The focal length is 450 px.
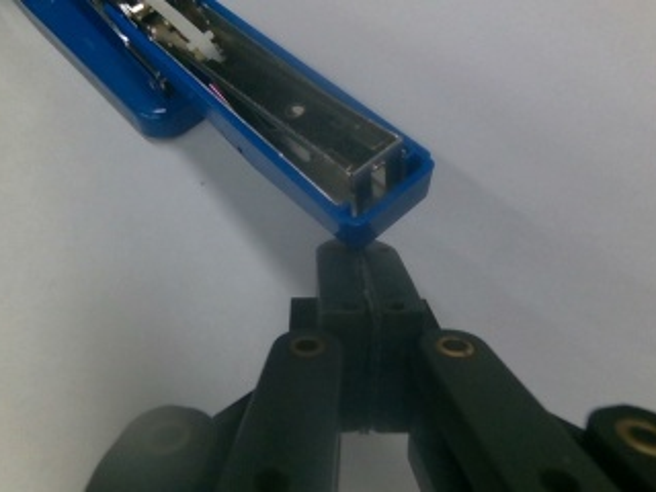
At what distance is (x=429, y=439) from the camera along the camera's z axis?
0.068 m

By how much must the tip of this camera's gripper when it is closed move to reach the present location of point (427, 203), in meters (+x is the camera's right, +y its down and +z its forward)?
(0.026, -0.020, 0.029)

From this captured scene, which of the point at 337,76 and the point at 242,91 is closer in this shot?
the point at 242,91

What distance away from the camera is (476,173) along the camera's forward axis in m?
0.145

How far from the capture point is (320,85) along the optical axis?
95 mm

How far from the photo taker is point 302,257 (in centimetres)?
13.5

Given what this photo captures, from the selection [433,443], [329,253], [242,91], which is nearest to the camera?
[433,443]

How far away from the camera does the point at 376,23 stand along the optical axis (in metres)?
0.170

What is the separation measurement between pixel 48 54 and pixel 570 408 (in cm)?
21.2

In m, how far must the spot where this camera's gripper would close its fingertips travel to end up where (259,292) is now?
0.032

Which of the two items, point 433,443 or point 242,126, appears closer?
point 433,443

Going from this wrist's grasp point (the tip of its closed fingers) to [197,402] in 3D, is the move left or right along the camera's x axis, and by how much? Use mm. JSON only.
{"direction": "left", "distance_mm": 40}

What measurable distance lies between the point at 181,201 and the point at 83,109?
0.055m

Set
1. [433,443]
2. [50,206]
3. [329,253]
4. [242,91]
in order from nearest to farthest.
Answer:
1. [433,443]
2. [329,253]
3. [242,91]
4. [50,206]

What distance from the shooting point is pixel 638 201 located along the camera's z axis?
141 mm

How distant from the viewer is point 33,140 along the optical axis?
5.93 inches

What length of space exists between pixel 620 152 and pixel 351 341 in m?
0.126

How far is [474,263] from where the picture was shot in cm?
13.4

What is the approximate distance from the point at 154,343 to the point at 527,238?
11.4 cm

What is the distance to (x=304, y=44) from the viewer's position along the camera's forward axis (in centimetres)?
16.7

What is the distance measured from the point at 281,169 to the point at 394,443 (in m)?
0.075

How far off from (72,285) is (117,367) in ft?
0.098

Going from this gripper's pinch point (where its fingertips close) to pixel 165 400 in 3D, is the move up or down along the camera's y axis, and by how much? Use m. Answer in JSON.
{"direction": "down", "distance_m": 0.036}

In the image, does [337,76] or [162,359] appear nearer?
[162,359]

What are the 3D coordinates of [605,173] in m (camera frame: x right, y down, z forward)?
(0.089, -0.023, 0.145)

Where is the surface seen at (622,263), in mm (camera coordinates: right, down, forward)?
(87, 5, 134)

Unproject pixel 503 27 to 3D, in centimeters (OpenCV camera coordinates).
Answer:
(6.6, -8.2, 16.9)
